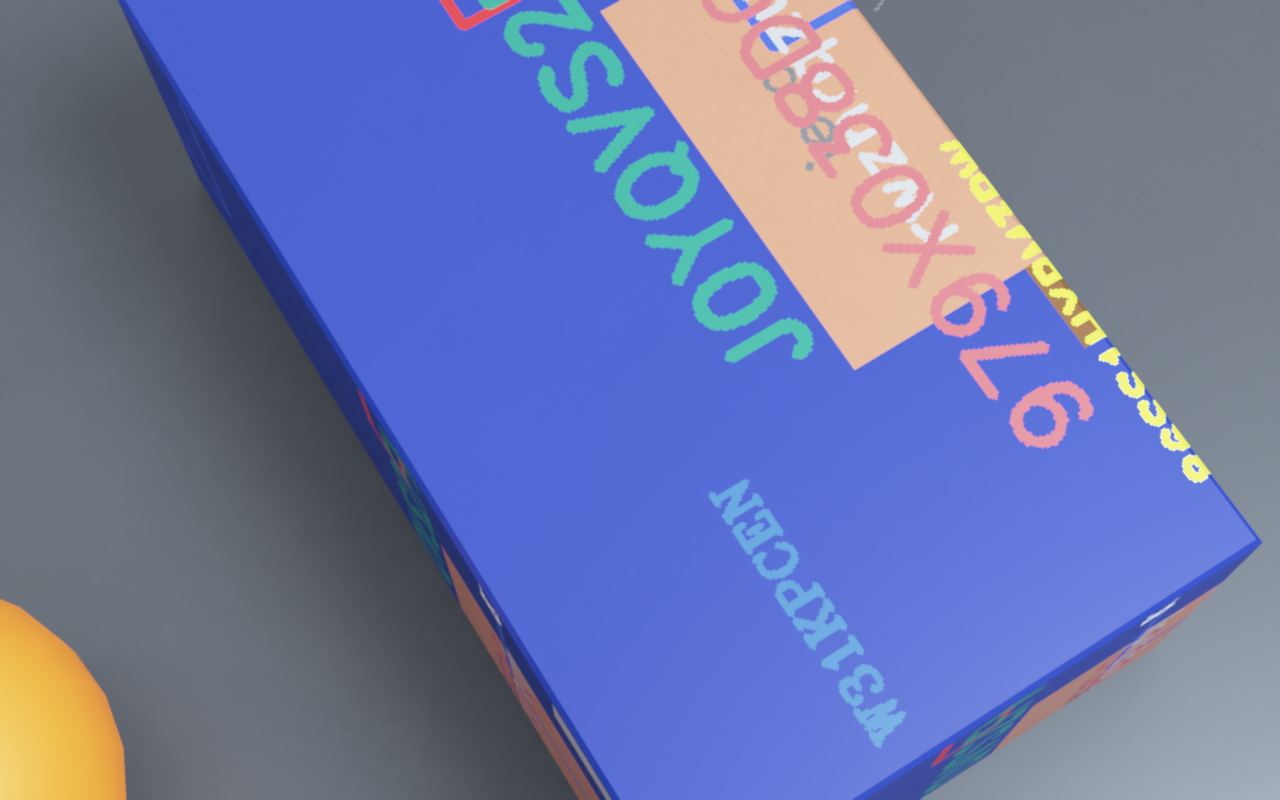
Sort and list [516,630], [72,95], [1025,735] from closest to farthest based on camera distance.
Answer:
[516,630] → [1025,735] → [72,95]

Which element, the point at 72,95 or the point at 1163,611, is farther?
the point at 72,95

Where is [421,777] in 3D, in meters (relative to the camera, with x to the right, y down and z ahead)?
(-0.035, 0.060, 0.325)

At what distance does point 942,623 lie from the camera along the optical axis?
10.64 inches

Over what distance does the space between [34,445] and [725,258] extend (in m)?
0.130

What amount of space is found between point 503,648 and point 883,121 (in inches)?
3.70

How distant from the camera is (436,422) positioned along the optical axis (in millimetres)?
280

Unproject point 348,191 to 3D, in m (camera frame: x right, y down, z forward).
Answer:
(-0.042, -0.030, 0.292)

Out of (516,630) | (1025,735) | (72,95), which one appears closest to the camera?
(516,630)

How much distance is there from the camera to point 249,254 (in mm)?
345

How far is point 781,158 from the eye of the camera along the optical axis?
29.4cm

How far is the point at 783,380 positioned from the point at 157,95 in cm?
14.6

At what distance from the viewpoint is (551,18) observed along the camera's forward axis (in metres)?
0.302

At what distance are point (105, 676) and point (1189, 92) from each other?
21.3 cm

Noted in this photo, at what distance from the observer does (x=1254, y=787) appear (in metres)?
0.325

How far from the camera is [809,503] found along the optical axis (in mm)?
276

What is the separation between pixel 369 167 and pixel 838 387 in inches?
2.92

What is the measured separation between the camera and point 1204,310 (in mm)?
353

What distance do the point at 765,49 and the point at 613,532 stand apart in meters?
0.077

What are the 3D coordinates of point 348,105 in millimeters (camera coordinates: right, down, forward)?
(-42, -43, 297)

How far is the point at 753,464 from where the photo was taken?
0.278 m

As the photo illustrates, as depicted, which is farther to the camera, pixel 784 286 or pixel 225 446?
pixel 225 446
